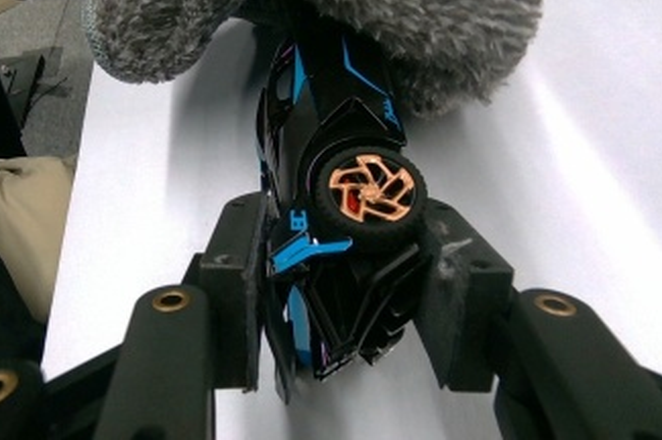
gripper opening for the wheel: 1.9cm.
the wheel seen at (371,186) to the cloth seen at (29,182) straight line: 28.8cm.
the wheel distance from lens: 7.8cm.
